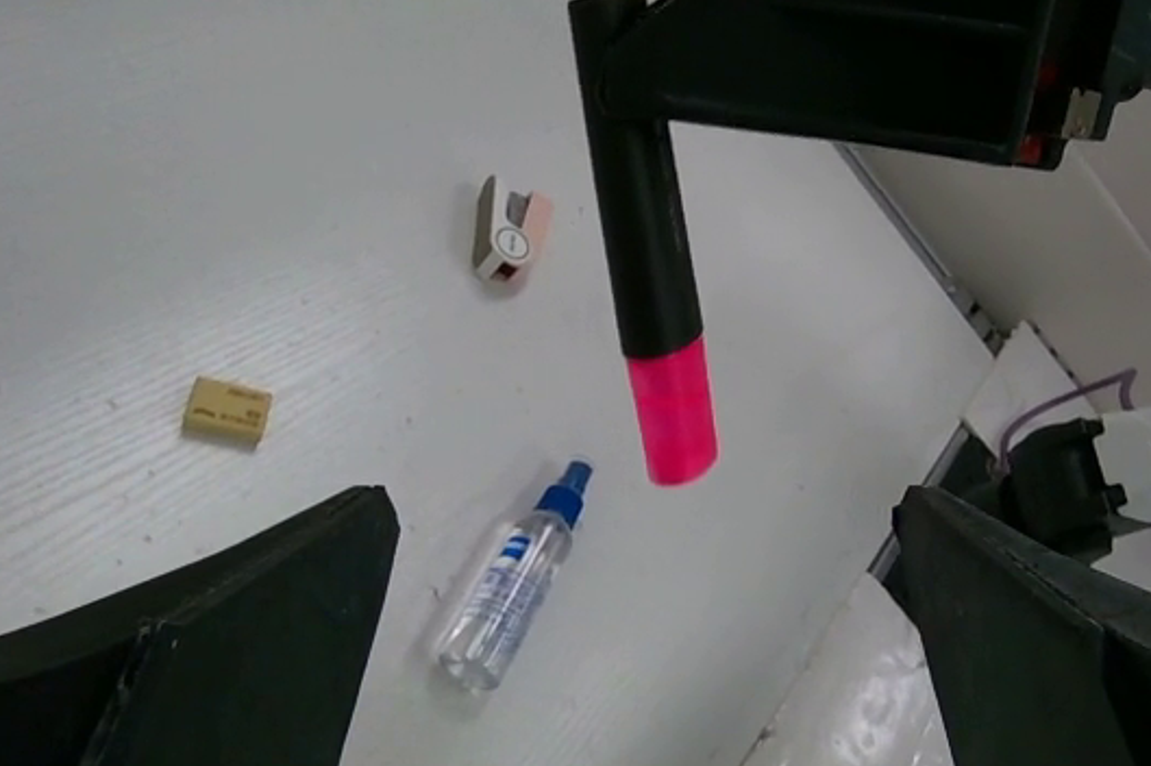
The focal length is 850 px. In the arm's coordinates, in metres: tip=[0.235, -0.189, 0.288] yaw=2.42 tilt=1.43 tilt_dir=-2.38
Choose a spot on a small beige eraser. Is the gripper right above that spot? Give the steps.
Small beige eraser: pixel (229, 410)
Spot straight below the gripper: (301, 729)
Error right in the picture ≈ -0.060 m
Error up in the picture ≈ 0.129 m
Picture right, in the arm's axes = (cos(yaw), sin(yaw)) = (cos(2.42), sin(2.42)) = (-0.751, 0.661)
Picture up, in the arm's axes = (-sin(yaw), cos(yaw)) = (-0.661, -0.751)
Move = error right * picture right + error up * picture up = -0.060 * (-0.751, 0.661) + 0.129 * (-0.661, -0.751) = (-0.040, -0.137) m
Goal = tip + move = (0.235, -0.189) + (-0.040, -0.137) = (0.195, -0.326) m
Distance to move = sqrt((-0.040)^2 + (-0.137)^2) = 0.143 m
Lined up (within 0.02 m)? 0.143 >= 0.02, so no
